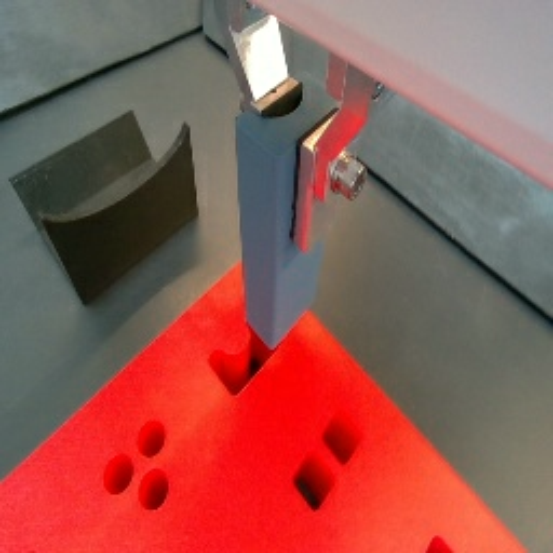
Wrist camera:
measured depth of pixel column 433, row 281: 31.1cm.
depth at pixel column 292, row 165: 11.9cm.
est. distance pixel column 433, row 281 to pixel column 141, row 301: 26.0cm.
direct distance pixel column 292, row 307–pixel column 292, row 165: 7.7cm.
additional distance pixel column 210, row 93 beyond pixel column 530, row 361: 14.5cm.
